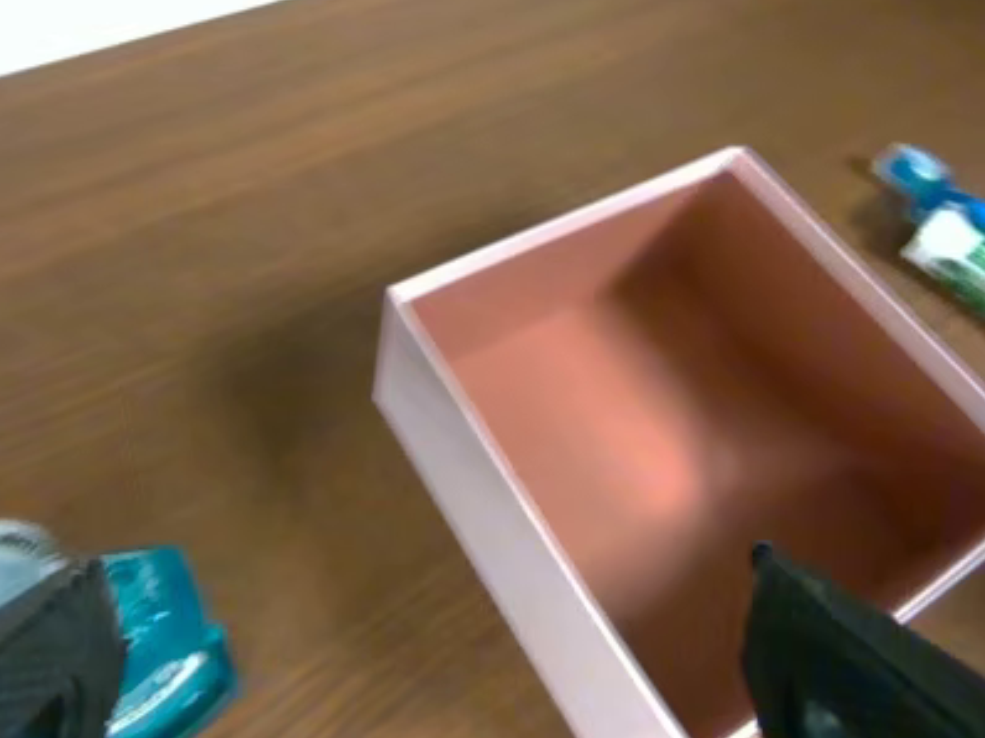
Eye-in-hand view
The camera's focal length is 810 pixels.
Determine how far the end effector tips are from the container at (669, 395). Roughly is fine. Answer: Roughly 34 cm.
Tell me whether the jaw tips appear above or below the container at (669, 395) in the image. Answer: Below.
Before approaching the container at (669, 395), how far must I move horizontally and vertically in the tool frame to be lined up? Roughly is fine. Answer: Right: 12 cm; down: 15 cm.
